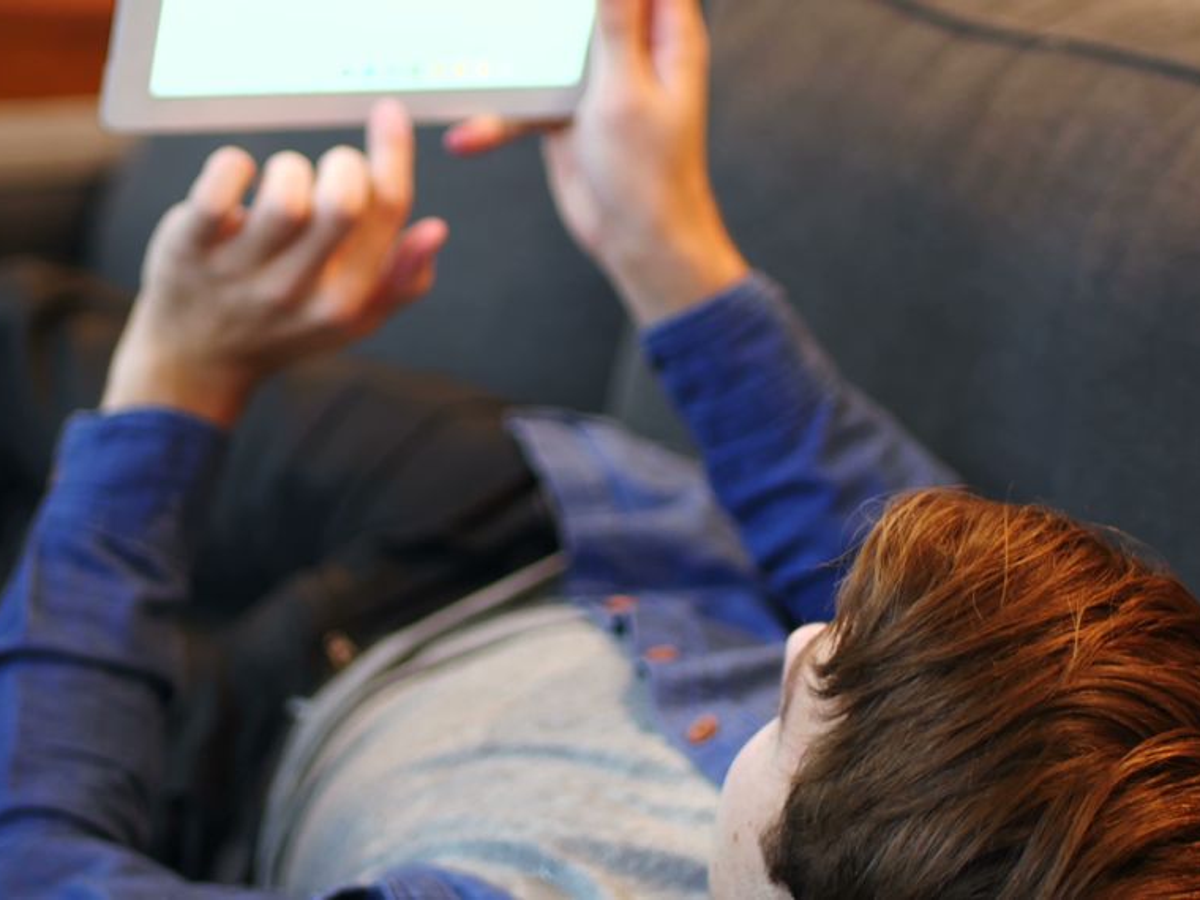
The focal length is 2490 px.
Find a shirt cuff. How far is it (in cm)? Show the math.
Position in the image: (136, 468)
Edge pixels: (52, 479), (225, 453)
Size in the image = sqrt((225 - 52)^2 + (479 - 453)^2) = 175 px
Actual size: about 9.5 cm
Depth = focal length * actual size / size in the image = 2490 * 9.5 / 175 = 135.2 cm
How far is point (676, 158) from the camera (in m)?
1.375
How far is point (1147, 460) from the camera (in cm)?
124.9
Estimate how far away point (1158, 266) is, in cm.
125.9
